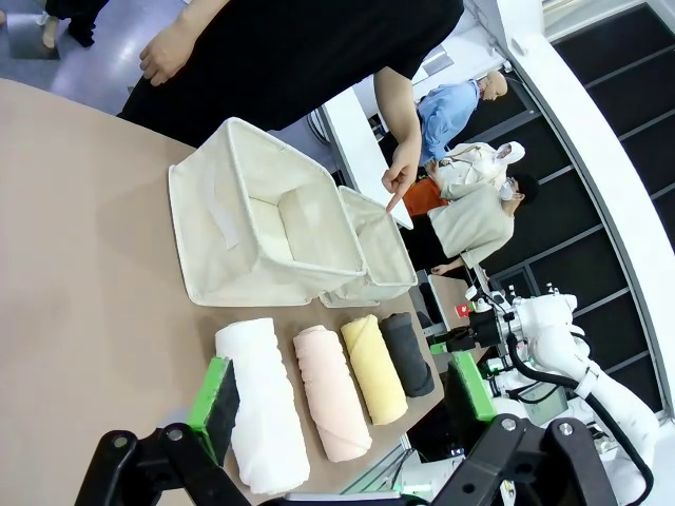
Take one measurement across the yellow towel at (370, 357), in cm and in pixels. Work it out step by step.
Actual span ≈ 20.9 cm
Opposite edges: (356, 319), (393, 420)
Apparent span = √((393 - 356)² + (420 - 319)²) = 108 px
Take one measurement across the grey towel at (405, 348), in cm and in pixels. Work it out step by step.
Actual span ≈ 20.9 cm
Opposite edges: (393, 315), (422, 396)
Apparent span = √((422 - 393)² + (396 - 315)²) = 86 px
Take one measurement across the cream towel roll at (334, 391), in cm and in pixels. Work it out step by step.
Actual span ≈ 7.4 cm
Opposite edges: (307, 400), (354, 386)
Apparent span = √((354 - 307)² + (400 - 386)²) = 49 px
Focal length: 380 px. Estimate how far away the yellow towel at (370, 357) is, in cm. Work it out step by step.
Depth = focal length × actual span / apparent span = 380 × 20.9 / 108 = 73.5 cm
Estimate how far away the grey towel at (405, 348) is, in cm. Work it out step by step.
Depth = focal length × actual span / apparent span = 380 × 20.9 / 86 = 92.3 cm
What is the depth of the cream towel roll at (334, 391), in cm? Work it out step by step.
Depth = focal length × actual span / apparent span = 380 × 7.4 / 49 = 57.4 cm
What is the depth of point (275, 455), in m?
0.382
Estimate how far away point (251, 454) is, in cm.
38.1
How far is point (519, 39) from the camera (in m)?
3.337
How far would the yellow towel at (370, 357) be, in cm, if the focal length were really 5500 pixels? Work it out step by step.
Depth = focal length × actual span / apparent span = 5500 × 20.9 / 108 = 1064.4 cm
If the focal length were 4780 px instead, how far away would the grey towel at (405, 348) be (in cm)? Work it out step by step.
Depth = focal length × actual span / apparent span = 4780 × 20.9 / 86 = 1161.7 cm
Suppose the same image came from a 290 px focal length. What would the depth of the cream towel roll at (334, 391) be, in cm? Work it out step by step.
Depth = focal length × actual span / apparent span = 290 × 7.4 / 49 = 43.8 cm
